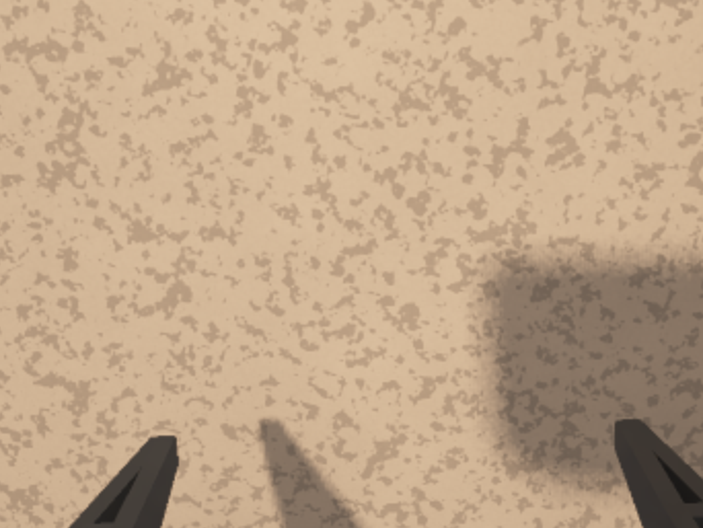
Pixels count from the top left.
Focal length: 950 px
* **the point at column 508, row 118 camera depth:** 154 millimeters
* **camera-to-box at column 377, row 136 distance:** 156 millimeters
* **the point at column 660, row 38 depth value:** 147 millimeters
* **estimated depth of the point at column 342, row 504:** 186 millimeters
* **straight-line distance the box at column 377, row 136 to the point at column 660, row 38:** 48 millimeters
